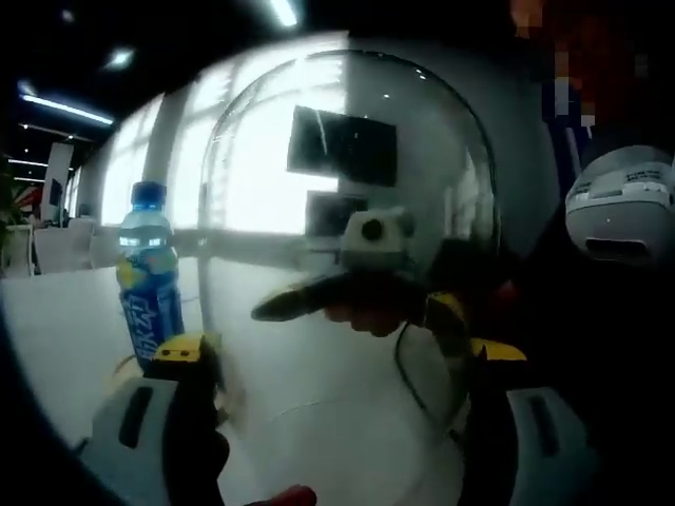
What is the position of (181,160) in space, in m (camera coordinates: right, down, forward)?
(-1.553, -0.797, 1.631)

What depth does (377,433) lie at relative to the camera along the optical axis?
0.497 feet

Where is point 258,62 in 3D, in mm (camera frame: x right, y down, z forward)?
(-820, -1764, 1527)

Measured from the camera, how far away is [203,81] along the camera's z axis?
63.89 inches

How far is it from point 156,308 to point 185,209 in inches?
77.33

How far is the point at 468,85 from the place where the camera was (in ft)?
3.755

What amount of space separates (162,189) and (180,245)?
194.3 centimetres

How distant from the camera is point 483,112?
3.667 feet

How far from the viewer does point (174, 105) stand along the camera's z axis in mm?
1671

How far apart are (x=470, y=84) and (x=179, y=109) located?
2.858 m

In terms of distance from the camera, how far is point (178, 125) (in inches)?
64.97

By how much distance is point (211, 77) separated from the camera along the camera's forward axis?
1608mm

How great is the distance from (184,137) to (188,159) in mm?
315

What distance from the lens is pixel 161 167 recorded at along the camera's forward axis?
167.1cm

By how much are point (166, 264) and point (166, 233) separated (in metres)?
0.027

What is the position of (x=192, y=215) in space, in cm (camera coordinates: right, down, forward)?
(-129.6, -23.9, 159.8)

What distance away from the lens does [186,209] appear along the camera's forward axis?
161.0 cm
